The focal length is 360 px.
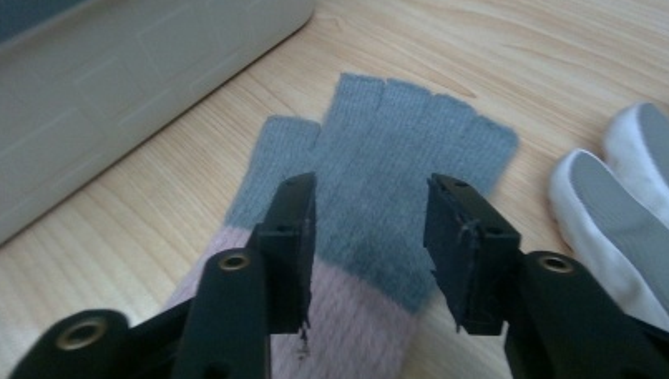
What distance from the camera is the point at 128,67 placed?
0.150 m

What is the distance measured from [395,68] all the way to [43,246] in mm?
193

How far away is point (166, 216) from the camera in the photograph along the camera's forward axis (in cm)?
16.2

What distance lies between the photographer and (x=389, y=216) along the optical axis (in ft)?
0.473

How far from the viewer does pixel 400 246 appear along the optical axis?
0.137 m

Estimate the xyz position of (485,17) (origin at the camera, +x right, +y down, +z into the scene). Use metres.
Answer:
(0.094, -0.107, 0.222)

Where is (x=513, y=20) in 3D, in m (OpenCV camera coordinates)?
(0.110, -0.104, 0.220)

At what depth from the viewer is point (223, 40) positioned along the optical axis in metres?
0.180

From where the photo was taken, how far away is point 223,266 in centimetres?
6.9

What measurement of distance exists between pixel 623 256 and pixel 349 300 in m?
0.091

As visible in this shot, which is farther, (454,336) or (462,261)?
(454,336)

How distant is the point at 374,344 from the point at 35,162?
150 mm

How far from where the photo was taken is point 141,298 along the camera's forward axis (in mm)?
144

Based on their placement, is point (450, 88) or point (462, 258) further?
point (450, 88)

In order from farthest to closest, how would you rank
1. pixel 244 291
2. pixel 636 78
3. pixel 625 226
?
pixel 636 78 > pixel 625 226 > pixel 244 291

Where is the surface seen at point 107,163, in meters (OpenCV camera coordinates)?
(-0.109, -0.012, 0.172)

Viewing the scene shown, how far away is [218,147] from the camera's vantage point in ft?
0.592

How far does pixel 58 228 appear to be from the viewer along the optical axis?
0.162m

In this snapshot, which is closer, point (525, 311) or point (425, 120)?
point (525, 311)

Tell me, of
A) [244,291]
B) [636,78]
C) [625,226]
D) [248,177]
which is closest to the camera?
[244,291]

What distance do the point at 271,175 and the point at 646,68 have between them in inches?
8.21

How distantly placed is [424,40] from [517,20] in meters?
0.061

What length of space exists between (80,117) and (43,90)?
0.018m
